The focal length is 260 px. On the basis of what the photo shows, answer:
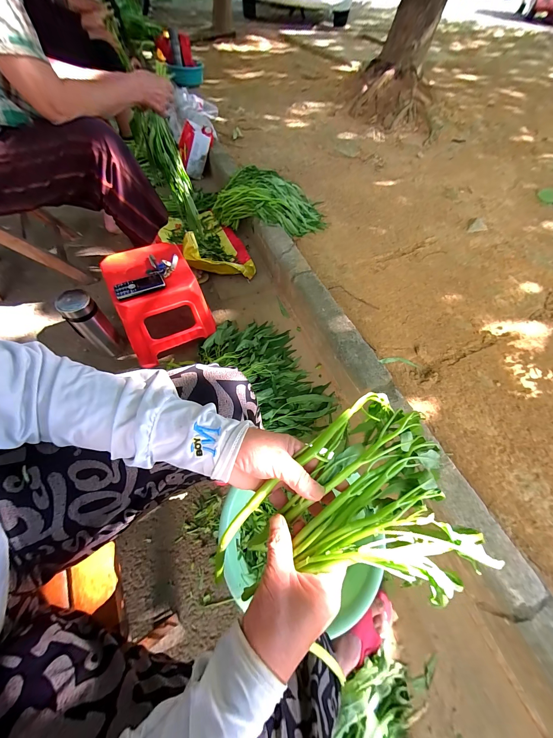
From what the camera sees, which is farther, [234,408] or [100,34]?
[100,34]

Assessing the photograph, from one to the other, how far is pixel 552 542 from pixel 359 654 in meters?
0.509

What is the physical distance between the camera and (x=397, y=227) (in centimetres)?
120.9

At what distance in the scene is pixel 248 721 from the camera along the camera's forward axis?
0.169 metres

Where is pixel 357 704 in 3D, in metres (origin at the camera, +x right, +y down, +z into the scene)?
(0.140, 0.583, 0.446)

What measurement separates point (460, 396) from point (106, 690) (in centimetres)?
92.1

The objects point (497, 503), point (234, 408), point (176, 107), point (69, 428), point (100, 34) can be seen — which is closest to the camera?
point (69, 428)

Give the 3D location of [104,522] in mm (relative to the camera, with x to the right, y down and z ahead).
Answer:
(-207, 184, 308)

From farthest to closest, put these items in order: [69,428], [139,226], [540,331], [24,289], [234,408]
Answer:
[24,289] > [540,331] > [139,226] > [234,408] > [69,428]

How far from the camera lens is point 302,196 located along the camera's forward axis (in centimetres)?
126.4

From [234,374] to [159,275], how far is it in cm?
52.2

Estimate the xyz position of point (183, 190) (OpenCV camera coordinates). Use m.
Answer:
(-0.332, -0.636, 0.916)

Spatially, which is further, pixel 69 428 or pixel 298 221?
pixel 298 221

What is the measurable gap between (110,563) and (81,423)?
0.250m

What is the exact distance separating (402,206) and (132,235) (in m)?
1.265

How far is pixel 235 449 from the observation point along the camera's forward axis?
25.6 cm

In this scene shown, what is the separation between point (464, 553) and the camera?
0.243 metres

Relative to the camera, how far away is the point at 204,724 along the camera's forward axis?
17.2 cm

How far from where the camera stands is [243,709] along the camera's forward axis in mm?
172

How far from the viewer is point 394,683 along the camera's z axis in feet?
1.650

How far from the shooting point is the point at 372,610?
53.7 centimetres

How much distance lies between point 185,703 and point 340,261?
1163 millimetres
